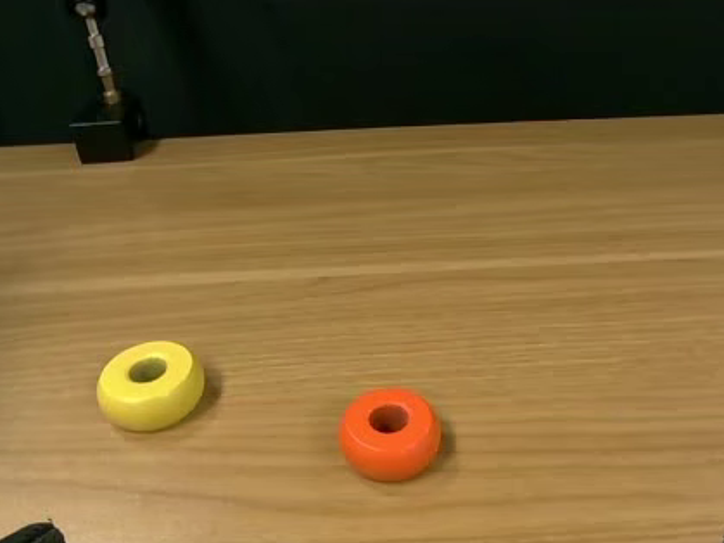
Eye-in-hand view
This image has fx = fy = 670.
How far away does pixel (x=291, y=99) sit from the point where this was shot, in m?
approx. 0.685 meters
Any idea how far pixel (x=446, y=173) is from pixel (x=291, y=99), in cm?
approx. 22.9 centimeters
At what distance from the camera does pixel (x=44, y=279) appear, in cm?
approx. 43.4 centimeters
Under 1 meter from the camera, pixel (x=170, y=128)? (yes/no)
yes
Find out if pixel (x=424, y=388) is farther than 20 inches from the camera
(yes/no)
no
